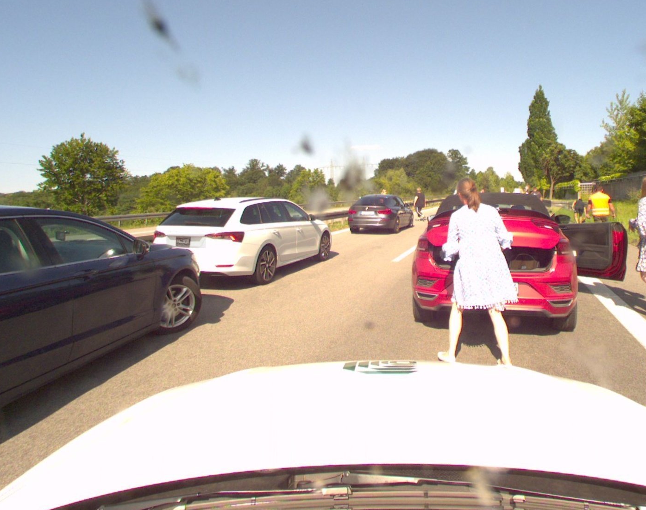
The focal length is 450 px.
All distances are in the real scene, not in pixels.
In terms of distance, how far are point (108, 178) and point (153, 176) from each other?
8149 mm

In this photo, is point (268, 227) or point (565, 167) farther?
point (565, 167)

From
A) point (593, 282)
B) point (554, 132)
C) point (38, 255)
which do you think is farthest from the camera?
point (554, 132)

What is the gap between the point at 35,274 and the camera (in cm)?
347

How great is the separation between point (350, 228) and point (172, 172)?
31.1m

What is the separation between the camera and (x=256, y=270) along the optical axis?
25.1 ft

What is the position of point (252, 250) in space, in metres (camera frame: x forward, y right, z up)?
(7.41, -1.08, 0.11)

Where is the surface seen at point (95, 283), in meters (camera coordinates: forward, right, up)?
(4.02, -1.84, -0.20)

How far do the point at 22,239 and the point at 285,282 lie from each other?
14.8 ft

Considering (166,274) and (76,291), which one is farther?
(166,274)

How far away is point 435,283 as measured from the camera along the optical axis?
465 centimetres

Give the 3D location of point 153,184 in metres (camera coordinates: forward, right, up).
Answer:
(45.27, -16.17, 7.00)

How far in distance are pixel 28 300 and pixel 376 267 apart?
659 centimetres

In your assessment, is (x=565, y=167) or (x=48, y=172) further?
(x=565, y=167)

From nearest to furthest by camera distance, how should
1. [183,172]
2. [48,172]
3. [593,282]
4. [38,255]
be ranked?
[38,255]
[593,282]
[48,172]
[183,172]

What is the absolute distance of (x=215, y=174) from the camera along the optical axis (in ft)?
151

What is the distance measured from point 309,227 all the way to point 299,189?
66.4m

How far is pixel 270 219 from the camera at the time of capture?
8.17 m

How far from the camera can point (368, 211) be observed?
53.5 ft

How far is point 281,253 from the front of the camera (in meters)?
8.38

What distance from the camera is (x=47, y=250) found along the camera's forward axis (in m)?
3.66

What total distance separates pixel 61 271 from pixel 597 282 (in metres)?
7.37

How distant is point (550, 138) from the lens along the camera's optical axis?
175 ft
